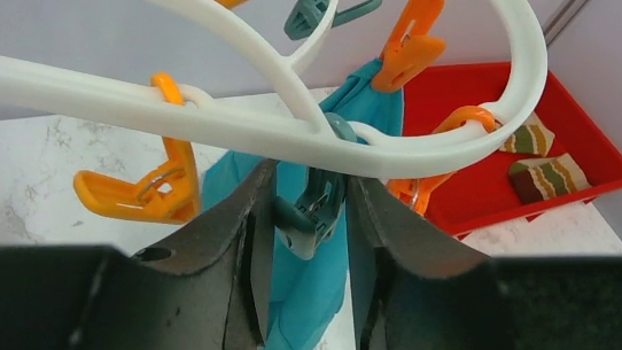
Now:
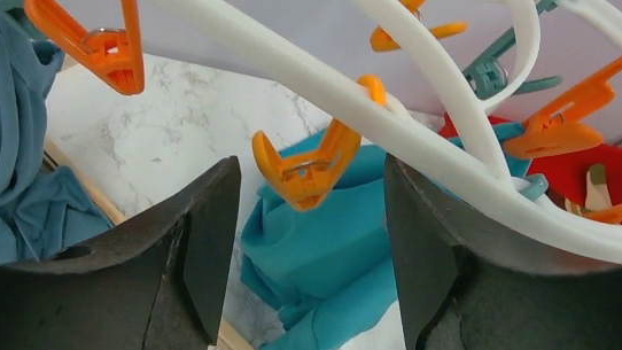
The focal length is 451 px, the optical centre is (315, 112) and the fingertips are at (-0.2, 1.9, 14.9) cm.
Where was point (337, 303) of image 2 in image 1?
[296, 300]
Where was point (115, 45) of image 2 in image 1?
out of view
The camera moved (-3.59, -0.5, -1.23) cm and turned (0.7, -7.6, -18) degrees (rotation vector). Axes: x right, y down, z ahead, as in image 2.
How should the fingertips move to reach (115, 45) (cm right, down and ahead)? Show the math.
Same point in image 1: out of view, so can't triangulate
Estimated depth ≈ 16.1 cm
Right of the camera = (x - centre x) · depth / focal length = (115 - 315) · 16.1 / 451 = -7.1 cm
Down from the camera = (y - centre y) · depth / focal length = (45 - 112) · 16.1 / 451 = -2.4 cm
From the fingertips = (right, down, depth) - fingertips = (-7.1, -2.4, 16.1) - (-0.2, 1.9, 14.9) = (-6.9, -4.3, 1.2) cm
Between the fingers? no
